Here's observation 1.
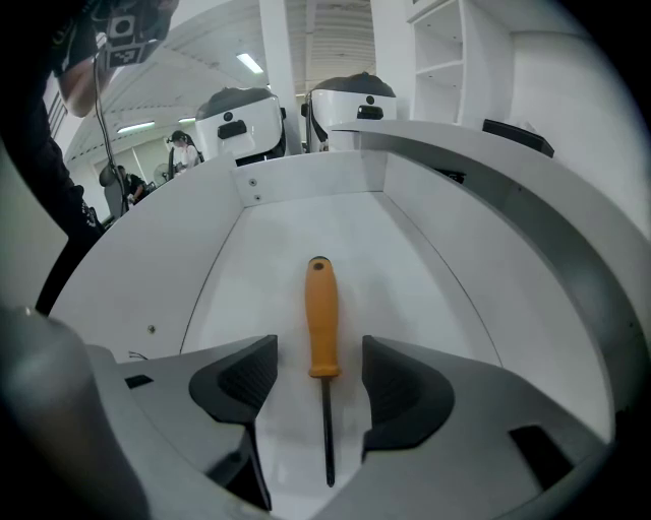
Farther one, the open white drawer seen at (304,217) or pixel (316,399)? The farther one is the open white drawer seen at (304,217).
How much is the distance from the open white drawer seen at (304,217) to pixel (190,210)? Around 0.160 metres, point to point.
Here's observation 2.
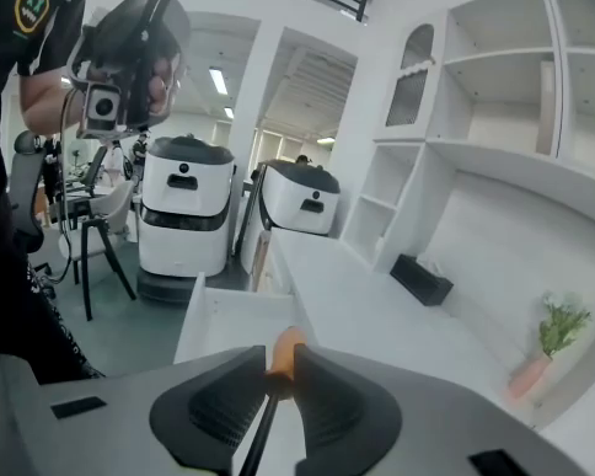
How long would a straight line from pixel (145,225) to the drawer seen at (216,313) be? Estimated: 0.890 metres.
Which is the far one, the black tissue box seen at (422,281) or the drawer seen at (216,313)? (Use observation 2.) The black tissue box, by depth.
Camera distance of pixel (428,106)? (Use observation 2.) Somewhere near 0.521 metres.
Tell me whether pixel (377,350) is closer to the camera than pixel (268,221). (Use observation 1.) yes
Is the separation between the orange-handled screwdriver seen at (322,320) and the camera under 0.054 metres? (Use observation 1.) no
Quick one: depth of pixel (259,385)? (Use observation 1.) Pixel (259,385) sits about 0.070 metres away.
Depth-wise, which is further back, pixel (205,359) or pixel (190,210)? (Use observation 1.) Pixel (190,210) is deeper.
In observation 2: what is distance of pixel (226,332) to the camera Depth: 0.415 metres.
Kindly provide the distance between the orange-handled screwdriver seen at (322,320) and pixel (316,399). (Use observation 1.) I get 0.058 metres.
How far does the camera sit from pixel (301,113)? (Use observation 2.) About 4.034 metres.
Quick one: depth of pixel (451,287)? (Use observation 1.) It's about 0.132 metres away.
